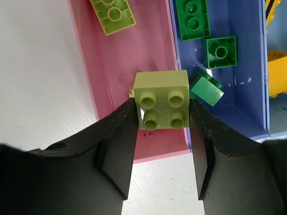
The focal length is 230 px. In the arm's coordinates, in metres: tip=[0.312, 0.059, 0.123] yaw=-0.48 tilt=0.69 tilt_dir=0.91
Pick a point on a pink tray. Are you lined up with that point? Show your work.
Pink tray: pixel (141, 47)
Spot straight below the gripper: (162, 103)
Gap right in the picture ≈ -0.011 m
Gap up in the picture ≈ 0.029 m
Picture right, in the arm's axes = (cos(yaw), sin(yaw)) = (cos(-0.48), sin(-0.48)) = (0.887, -0.462)
Picture up, in the arm's axes = (-sin(yaw), cos(yaw)) = (0.462, 0.887)
Move = gap right · picture right + gap up · picture up = -0.011 · (0.887, -0.462) + 0.029 · (0.462, 0.887) = (0.004, 0.031) m
Target = tip + move = (0.312, 0.059) + (0.004, 0.031) = (0.316, 0.090) m
Length of the move = √(0.004² + 0.031²) = 0.031 m
Lined up (within 0.02 m)? 0.031 ≥ 0.02, so no
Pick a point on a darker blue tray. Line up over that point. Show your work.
Darker blue tray: pixel (243, 6)
Spot straight below the gripper: (162, 103)
Gap right in the picture ≈ 0.083 m
Gap up in the picture ≈ 0.069 m
Picture right, in the arm's axes = (cos(yaw), sin(yaw)) = (cos(-0.48), sin(-0.48)) = (0.887, -0.462)
Picture up, in the arm's axes = (-sin(yaw), cos(yaw)) = (0.462, 0.887)
Move = gap right · picture right + gap up · picture up = 0.083 · (0.887, -0.462) + 0.069 · (0.462, 0.887) = (0.105, 0.023) m
Target = tip + move = (0.312, 0.059) + (0.105, 0.023) = (0.417, 0.082) m
Length of the move = √(0.105² + 0.023²) = 0.107 m
Lined up before moving (within 0.02 m)? 0.107 ≥ 0.02, so no
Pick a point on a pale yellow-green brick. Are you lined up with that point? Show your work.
Pale yellow-green brick: pixel (161, 99)
Spot straight below the gripper: (162, 103)
Gap right in the picture ≈ -0.002 m
Gap up in the picture ≈ 0.007 m
Picture right, in the arm's axes = (cos(yaw), sin(yaw)) = (cos(-0.48), sin(-0.48)) = (0.887, -0.462)
Picture up, in the arm's axes = (-sin(yaw), cos(yaw)) = (0.462, 0.887)
Move = gap right · picture right + gap up · picture up = -0.002 · (0.887, -0.462) + 0.007 · (0.462, 0.887) = (0.001, 0.007) m
Target = tip + move = (0.312, 0.059) + (0.001, 0.007) = (0.313, 0.066) m
Length of the move = √(0.001² + 0.007²) = 0.007 m
Lined up (within 0.02 m)? 0.007 < 0.02, so yes
